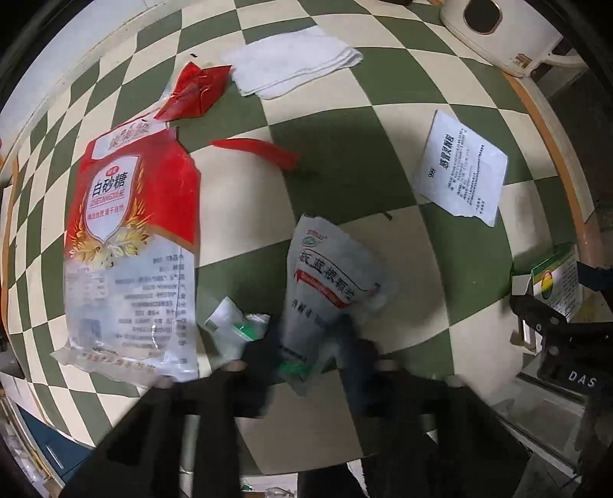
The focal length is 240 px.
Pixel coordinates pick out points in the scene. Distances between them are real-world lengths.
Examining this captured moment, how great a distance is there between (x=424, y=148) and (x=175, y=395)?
19.2 centimetres

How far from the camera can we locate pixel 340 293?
0.12m

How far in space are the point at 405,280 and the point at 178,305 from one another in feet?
0.46

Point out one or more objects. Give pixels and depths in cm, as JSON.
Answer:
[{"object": "checkered table", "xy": [383, 126], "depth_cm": 13.6}, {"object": "grey sachet", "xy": [330, 276], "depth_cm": 11.7}]

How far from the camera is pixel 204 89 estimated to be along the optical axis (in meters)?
0.13

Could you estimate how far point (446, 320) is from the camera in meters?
0.13

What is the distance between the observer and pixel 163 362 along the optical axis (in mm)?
127

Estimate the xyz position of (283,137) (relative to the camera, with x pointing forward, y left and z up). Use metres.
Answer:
(0.136, 0.016, 0.079)

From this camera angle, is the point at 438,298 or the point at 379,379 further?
the point at 438,298

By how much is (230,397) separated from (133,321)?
0.12 metres

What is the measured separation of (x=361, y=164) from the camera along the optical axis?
134mm

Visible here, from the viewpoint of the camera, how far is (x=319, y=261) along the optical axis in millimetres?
117

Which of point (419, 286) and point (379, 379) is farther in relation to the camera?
point (419, 286)

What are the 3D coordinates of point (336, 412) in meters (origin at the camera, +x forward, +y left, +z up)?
(0.125, -0.018, -0.096)

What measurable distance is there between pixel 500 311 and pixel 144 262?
0.822 ft

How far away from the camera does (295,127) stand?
13.6cm

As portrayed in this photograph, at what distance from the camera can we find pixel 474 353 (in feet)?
0.41
